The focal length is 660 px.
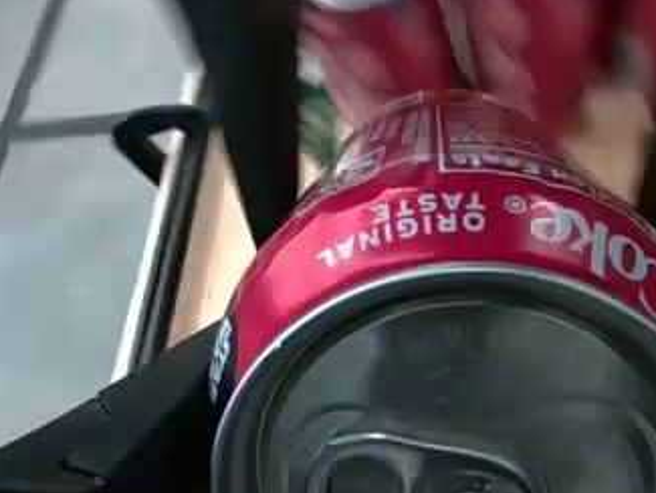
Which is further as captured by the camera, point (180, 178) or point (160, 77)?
point (160, 77)

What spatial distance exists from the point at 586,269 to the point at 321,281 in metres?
0.029

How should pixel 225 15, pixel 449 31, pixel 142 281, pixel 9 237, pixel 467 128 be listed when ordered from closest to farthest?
pixel 467 128 → pixel 225 15 → pixel 449 31 → pixel 142 281 → pixel 9 237

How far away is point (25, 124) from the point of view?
2.116 metres

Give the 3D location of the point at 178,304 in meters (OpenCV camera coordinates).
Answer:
(-0.125, 0.048, 0.569)

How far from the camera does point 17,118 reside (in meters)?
2.138

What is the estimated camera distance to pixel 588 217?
0.073 m

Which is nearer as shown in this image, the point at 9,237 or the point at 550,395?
the point at 550,395

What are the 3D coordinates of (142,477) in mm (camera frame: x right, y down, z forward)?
(-19, 24, 69)

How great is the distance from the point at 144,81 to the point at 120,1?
40.9cm

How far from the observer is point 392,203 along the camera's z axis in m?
0.078

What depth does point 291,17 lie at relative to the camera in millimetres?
120

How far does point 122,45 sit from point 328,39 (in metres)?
2.033

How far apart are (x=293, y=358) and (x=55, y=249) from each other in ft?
6.273

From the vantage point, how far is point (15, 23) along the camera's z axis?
7.775ft

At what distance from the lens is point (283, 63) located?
12.2cm

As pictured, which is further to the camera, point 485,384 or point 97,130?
point 97,130

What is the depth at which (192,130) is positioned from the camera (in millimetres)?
631

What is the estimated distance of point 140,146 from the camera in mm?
650

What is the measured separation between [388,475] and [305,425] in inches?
0.43

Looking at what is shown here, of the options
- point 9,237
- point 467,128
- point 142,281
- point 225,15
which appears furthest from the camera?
point 9,237

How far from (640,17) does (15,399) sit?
173.1 cm

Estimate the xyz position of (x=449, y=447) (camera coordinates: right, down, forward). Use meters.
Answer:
(0.014, 0.022, 0.072)
